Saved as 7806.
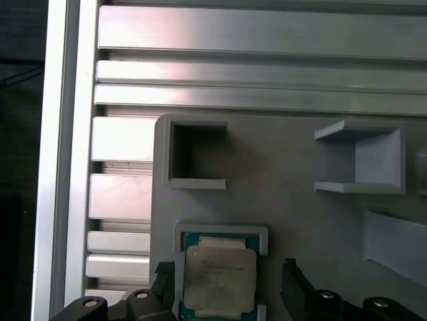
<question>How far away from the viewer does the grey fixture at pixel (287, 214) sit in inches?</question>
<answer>6.9</answer>
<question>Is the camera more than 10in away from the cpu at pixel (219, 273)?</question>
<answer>no</answer>
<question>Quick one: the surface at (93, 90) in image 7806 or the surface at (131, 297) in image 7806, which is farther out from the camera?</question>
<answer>surface at (93, 90) in image 7806</answer>
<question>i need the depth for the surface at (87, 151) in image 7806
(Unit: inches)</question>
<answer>7.3</answer>
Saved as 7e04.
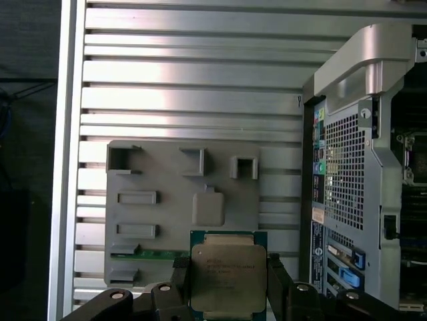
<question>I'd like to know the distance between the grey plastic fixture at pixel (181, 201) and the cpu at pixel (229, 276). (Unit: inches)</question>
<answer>9.3</answer>
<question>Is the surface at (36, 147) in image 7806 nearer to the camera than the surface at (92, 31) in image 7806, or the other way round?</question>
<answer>surface at (92, 31) in image 7806</answer>
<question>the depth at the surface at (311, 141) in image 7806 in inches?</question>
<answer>7.0</answer>
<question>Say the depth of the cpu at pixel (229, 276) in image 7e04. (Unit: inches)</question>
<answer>5.9</answer>
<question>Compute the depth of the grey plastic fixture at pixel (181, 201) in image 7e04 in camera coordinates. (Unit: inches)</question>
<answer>14.9</answer>
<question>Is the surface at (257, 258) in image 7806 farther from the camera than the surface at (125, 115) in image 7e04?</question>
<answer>no</answer>
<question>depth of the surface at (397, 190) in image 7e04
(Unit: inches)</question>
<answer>8.4</answer>
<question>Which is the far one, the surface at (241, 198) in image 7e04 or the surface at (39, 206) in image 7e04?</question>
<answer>surface at (39, 206) in image 7e04</answer>
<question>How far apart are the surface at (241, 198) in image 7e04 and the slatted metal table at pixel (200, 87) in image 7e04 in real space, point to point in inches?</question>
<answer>6.8</answer>
